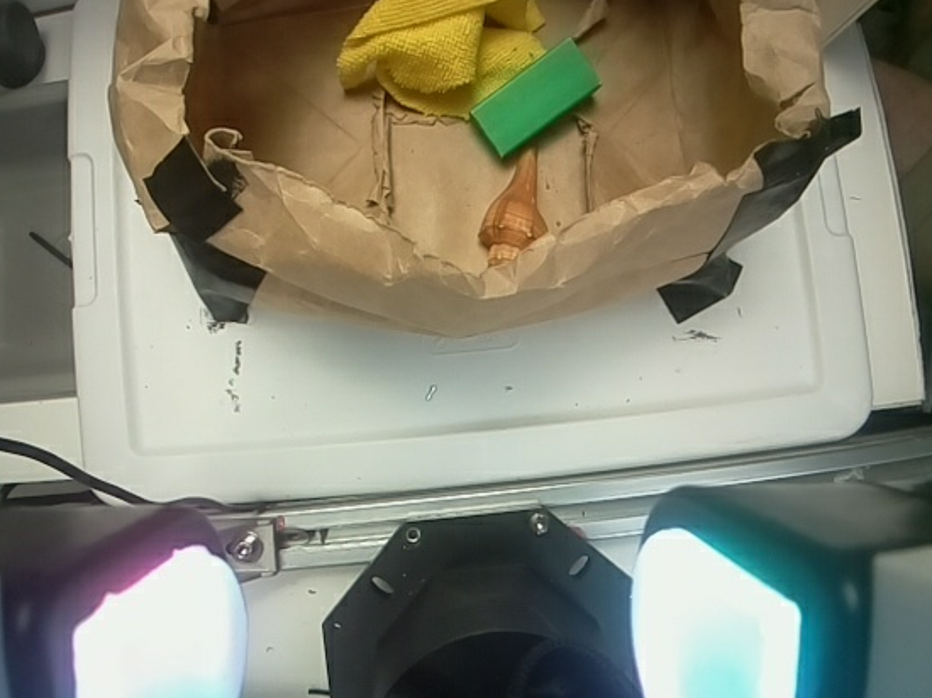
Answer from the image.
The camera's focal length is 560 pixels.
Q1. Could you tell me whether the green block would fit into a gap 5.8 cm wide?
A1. Yes.

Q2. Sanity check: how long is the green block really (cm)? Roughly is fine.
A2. About 6 cm.

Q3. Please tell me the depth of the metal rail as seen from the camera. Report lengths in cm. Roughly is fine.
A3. About 28 cm.

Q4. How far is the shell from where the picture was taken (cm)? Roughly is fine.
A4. About 26 cm.

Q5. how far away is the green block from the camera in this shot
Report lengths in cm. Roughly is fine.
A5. About 27 cm.

